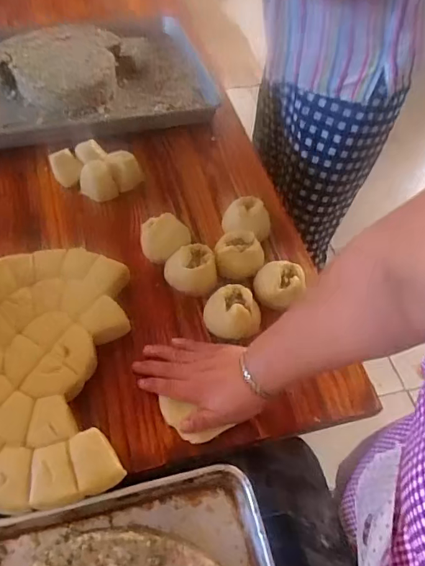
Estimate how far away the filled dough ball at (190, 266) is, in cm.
64.3
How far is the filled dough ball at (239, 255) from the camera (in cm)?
66.5
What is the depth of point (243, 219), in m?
0.679
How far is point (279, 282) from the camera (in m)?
0.613
